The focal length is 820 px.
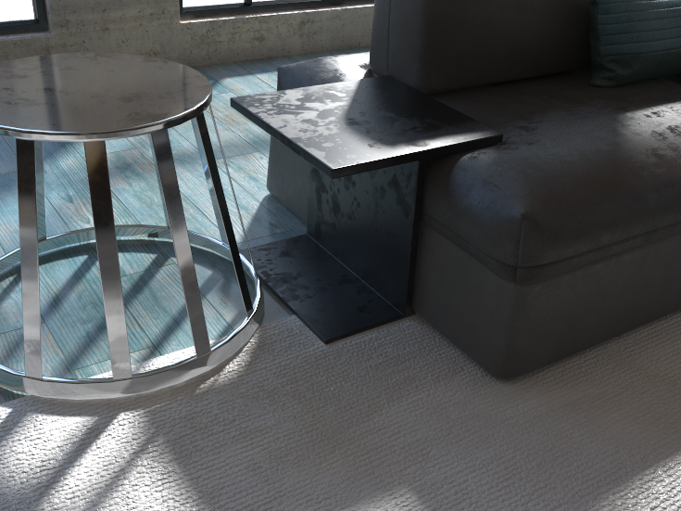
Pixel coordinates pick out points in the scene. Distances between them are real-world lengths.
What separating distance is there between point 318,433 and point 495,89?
1.01 metres

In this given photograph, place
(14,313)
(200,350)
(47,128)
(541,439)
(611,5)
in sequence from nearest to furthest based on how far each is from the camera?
(47,128) → (541,439) → (200,350) → (14,313) → (611,5)

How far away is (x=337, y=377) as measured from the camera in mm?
1581

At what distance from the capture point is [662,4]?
201 cm

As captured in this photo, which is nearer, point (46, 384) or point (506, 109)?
point (46, 384)

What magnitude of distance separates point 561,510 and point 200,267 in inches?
39.6

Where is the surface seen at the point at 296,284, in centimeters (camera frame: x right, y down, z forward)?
(-10, 6, 186)

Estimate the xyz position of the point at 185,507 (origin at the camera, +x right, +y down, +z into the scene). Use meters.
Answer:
(-0.24, 0.39, 1.29)

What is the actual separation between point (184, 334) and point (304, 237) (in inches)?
18.3

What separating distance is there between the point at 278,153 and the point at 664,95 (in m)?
0.97

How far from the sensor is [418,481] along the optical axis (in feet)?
4.40

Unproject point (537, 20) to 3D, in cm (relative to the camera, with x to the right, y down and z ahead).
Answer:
(48, -57, 197)

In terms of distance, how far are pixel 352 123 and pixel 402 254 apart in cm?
29

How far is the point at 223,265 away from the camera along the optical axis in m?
1.94

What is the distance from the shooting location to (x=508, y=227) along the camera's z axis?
1.46 metres

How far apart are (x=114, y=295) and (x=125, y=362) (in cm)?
13

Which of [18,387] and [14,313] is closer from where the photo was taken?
[18,387]

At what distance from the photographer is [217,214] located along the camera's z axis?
1.89 metres

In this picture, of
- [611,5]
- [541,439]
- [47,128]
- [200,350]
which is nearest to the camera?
[47,128]

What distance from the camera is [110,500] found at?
1.30m

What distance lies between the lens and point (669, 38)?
79.3 inches

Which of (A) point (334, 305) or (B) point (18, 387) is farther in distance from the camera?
(A) point (334, 305)

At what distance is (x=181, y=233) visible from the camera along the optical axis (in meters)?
1.49
